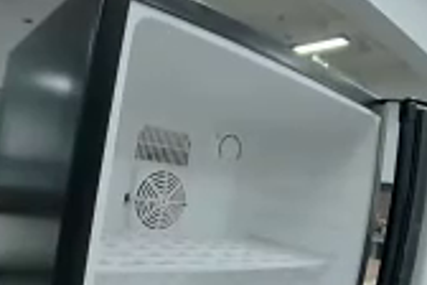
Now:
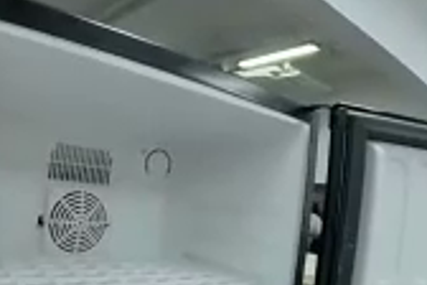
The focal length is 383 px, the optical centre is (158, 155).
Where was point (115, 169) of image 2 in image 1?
[193, 151]
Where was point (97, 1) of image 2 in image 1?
out of view
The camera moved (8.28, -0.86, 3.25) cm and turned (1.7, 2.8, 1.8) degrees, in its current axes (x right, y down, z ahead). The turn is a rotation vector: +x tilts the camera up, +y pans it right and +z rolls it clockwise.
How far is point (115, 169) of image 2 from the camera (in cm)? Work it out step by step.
Same point in image 1: (193, 151)
Lens distortion: small
With the camera's turn undone = (193, 151) rotated by (-1.7, -2.8, -1.8) degrees = (174, 162)
Disparity in x = 174 - 115 = 59 px
Pixels from centre = 174 - 158 = 16 px
Depth = (focal length * move right - pixels from centre * move ahead) / disparity = (383 * 8.28 - 16 * 3.25) / 59 = (3171.24 - 52) / 59 = 3119.24 / 59 = 52.9 cm
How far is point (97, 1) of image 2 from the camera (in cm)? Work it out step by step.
Same point in image 1: out of view, so can't triangulate
Depth ≈ 381.3 cm
